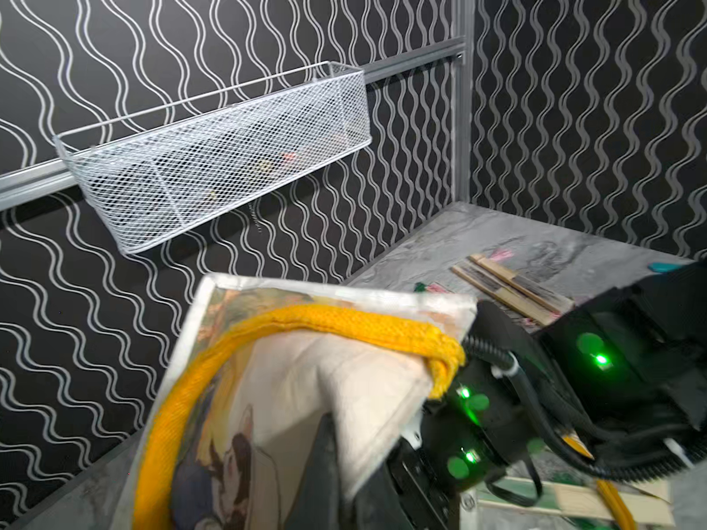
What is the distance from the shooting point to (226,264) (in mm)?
529

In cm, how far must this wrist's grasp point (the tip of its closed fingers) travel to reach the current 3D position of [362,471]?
3.5

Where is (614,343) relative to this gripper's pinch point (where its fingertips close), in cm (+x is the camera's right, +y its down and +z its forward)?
(18.0, 0.4, 11.0)

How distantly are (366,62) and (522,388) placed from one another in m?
0.582

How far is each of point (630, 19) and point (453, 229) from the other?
460mm

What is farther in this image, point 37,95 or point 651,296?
point 37,95

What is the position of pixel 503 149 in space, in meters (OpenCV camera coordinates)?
(0.376, -0.272, 0.736)

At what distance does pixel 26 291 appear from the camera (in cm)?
37.8

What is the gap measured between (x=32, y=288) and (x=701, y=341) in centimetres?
66.0

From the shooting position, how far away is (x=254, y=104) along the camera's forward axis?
14.23 inches

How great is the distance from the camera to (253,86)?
0.465 m

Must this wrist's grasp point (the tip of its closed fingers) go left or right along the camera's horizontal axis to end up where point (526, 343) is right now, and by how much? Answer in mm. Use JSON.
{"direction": "right", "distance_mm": 115}

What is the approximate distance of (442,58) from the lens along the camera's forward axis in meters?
0.670

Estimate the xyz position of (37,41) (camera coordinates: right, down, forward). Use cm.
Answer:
(-35.9, -23.7, 32.0)

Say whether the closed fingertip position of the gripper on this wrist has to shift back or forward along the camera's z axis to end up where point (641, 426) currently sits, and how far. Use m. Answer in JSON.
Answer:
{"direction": "forward", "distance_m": 0.096}

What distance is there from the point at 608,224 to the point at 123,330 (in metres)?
0.945

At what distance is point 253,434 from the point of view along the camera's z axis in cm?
8.8

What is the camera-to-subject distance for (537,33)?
1.866 ft

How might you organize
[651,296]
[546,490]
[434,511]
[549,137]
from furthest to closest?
[549,137], [546,490], [651,296], [434,511]

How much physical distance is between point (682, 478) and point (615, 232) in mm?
465

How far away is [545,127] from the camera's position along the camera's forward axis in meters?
0.641

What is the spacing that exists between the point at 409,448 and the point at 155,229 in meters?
0.356

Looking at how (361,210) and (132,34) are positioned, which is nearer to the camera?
(132,34)

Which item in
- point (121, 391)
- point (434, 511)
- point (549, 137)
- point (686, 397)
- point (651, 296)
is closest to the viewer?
point (434, 511)

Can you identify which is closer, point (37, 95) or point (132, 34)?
point (37, 95)

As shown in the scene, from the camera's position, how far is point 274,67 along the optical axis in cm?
47.0

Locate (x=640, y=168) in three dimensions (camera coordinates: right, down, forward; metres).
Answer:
(0.539, -0.170, 0.556)
